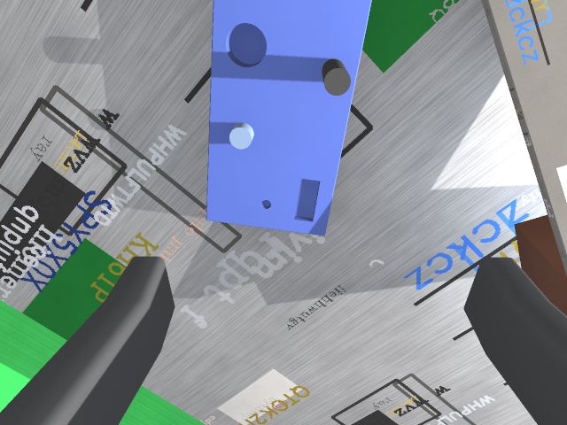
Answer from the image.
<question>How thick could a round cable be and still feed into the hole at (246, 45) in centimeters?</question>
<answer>2</answer>
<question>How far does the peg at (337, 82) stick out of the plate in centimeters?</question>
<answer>3</answer>
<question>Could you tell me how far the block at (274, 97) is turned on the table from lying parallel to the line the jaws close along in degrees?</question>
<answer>83</answer>
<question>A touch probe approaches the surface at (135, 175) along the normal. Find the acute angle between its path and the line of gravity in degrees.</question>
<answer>0</answer>
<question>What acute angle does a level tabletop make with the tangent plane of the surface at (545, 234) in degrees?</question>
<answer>90</answer>
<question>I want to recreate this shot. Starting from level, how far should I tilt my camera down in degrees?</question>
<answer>62</answer>
